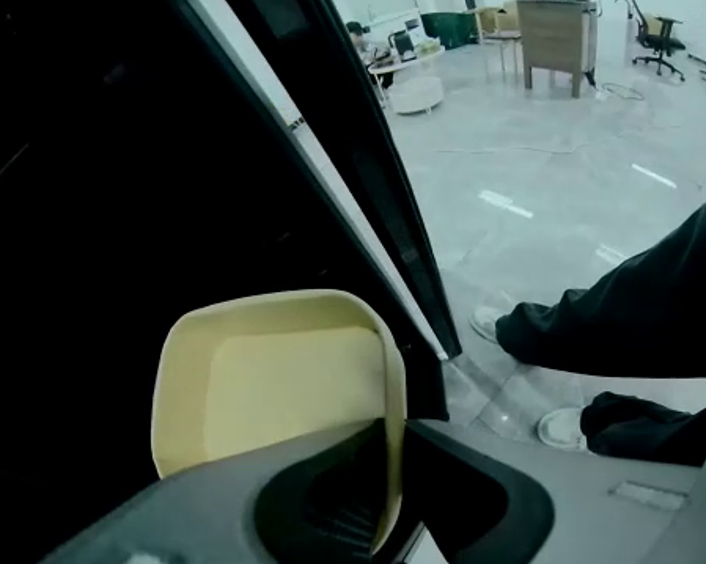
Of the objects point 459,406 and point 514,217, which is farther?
point 514,217

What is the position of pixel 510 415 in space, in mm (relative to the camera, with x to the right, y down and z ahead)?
(451, 388, 531)

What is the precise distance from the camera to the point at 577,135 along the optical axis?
3.051 ft

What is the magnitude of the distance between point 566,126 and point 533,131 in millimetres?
245

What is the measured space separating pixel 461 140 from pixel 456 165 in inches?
11.59

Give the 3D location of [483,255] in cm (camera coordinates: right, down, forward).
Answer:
(50.3, -11.4, 83.9)

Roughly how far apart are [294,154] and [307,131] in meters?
0.020

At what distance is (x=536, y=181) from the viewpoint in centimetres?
90.0

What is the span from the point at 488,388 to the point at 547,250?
0.575 meters

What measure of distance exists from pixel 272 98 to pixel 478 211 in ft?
3.426

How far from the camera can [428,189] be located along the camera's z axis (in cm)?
117.7

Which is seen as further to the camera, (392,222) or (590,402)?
(590,402)

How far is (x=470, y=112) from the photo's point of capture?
57.65 inches

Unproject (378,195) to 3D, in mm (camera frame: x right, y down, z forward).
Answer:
(22, -82, 218)

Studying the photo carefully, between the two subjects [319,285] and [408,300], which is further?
[408,300]

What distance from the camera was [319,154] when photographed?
0.180 meters

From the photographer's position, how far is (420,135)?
1.522 m

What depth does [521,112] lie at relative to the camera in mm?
1246

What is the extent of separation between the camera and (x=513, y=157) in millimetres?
1044

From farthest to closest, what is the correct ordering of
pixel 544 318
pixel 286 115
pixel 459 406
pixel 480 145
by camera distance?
pixel 480 145 → pixel 459 406 → pixel 544 318 → pixel 286 115

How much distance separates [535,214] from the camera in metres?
0.819

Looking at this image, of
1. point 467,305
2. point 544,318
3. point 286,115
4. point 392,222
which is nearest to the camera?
point 286,115

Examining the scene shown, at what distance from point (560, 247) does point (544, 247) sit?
6.4 centimetres
